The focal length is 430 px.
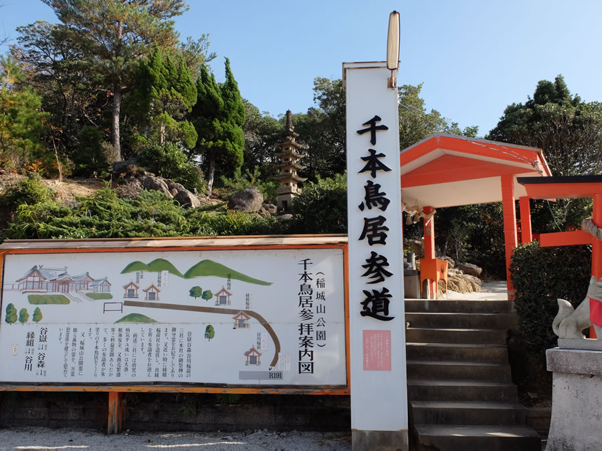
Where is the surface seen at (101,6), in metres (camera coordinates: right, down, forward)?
(-9.09, -9.99, 19.77)

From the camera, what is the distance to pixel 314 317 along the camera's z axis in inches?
192

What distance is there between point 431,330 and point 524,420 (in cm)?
145

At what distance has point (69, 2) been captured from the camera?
65.5 ft

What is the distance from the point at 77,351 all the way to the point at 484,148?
6.09 meters

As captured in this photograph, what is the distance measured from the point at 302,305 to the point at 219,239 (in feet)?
4.12

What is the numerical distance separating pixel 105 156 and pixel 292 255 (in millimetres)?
16618

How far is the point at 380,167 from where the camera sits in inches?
174

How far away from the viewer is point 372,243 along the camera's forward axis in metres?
4.36

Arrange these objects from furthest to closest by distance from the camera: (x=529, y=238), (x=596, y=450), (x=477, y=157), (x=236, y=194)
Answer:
(x=236, y=194) → (x=529, y=238) → (x=477, y=157) → (x=596, y=450)

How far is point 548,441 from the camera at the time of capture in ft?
12.4

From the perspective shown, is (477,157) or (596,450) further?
(477,157)

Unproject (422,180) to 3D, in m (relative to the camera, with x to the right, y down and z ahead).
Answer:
(2.16, -0.80, 7.73)

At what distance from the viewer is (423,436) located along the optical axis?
166 inches

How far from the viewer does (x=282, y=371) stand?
15.8ft

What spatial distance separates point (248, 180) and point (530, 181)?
62.7ft

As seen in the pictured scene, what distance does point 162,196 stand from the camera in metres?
12.5

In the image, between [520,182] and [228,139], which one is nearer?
[520,182]

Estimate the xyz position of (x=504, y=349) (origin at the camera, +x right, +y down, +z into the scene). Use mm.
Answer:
(2462, 1496, 5246)

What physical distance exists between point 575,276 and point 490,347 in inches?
49.6

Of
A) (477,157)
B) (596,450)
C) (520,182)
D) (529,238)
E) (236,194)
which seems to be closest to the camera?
(596,450)

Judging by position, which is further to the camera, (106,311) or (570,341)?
(106,311)

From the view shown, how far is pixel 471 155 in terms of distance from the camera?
6656 mm
